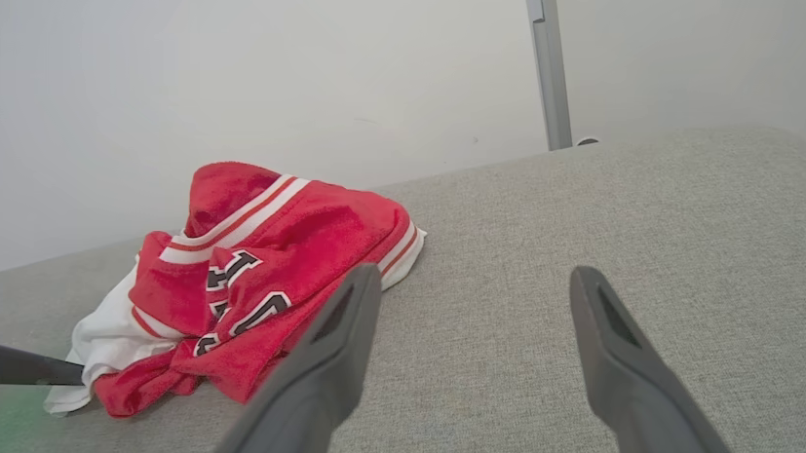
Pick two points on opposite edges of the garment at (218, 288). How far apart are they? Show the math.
Real size ≈ 22.3 cm
Edges: (56, 414), (346, 189)
Size in the image = √((346 − 56)² + (414 − 189)²) = 367 px
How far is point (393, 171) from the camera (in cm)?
70.5
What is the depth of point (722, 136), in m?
0.449
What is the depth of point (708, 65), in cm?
68.3
